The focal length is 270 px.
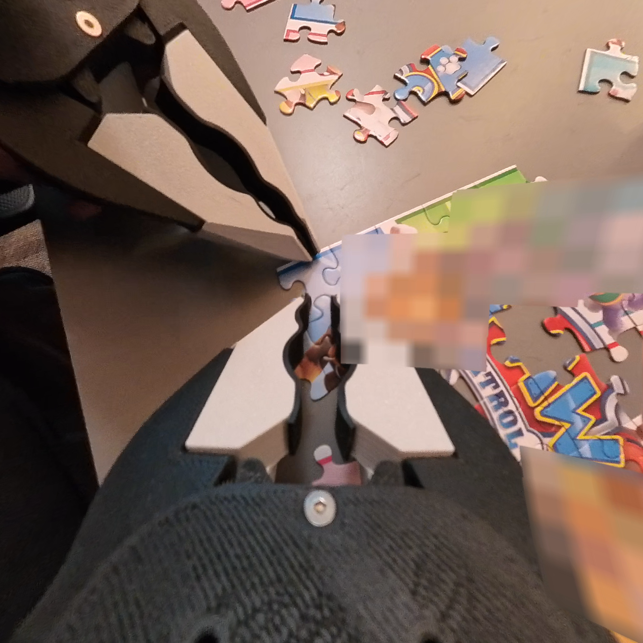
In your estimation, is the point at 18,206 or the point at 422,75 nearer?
the point at 422,75

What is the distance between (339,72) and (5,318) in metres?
0.342

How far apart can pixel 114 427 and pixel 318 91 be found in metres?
0.249

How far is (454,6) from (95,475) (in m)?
0.429

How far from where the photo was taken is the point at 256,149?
0.122 metres

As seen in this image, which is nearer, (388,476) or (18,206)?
(388,476)

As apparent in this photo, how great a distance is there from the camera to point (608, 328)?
0.148 m

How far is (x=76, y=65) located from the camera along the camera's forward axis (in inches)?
3.24

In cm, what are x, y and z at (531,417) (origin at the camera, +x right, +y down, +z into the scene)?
(10.9, 5.0, 14.0)

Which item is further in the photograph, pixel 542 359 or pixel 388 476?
pixel 542 359

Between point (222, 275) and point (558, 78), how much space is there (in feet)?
0.864

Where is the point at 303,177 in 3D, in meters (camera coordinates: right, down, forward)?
(-0.012, -0.094, 0.176)

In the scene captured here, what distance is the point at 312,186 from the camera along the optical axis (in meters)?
0.175

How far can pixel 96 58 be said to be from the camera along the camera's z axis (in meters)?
0.088

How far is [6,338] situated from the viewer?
22.9 cm

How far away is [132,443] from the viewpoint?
0.065 metres

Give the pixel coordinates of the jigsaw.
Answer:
[330,268]

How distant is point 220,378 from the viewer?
8.3cm
